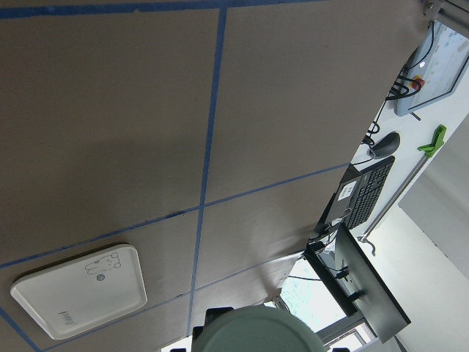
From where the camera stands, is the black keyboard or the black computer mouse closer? black computer mouse
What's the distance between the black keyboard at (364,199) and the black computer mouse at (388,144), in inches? 11.8
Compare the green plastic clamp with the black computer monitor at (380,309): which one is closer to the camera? black computer monitor
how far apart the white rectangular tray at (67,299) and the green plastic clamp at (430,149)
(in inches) 49.5
